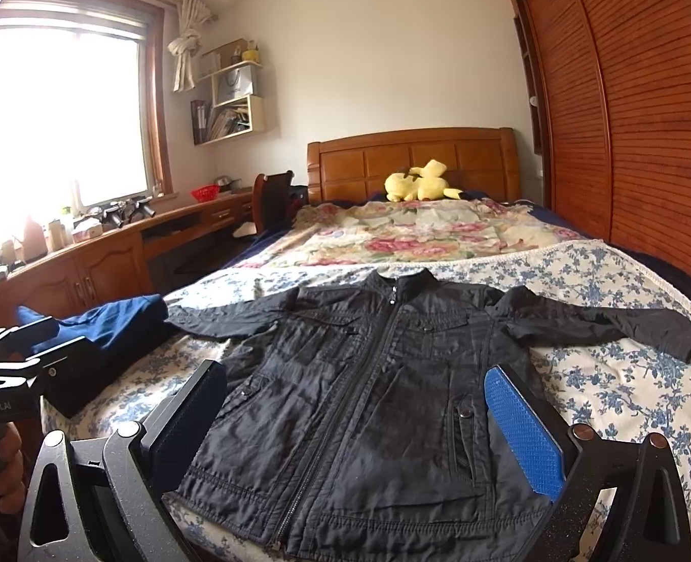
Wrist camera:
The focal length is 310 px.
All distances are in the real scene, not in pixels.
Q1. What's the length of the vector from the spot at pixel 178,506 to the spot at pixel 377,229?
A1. My estimate is 1.42 metres.

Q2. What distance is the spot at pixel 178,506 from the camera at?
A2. The spot at pixel 178,506 sits about 0.24 metres away.

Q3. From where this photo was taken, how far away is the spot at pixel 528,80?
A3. Close to 1.55 metres.

